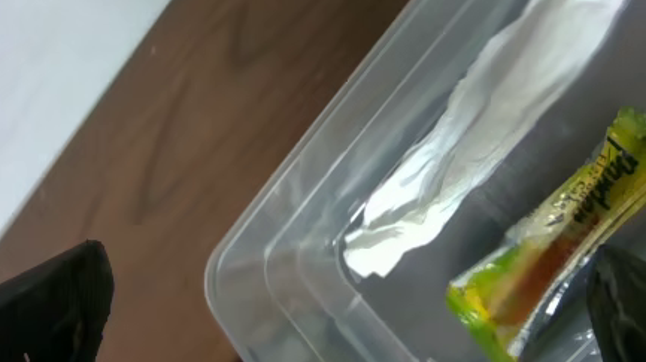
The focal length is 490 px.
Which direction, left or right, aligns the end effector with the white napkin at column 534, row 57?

right

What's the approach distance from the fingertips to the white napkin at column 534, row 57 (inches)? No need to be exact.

6

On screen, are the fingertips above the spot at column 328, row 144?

no

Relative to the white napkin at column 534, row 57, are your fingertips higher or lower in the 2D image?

lower

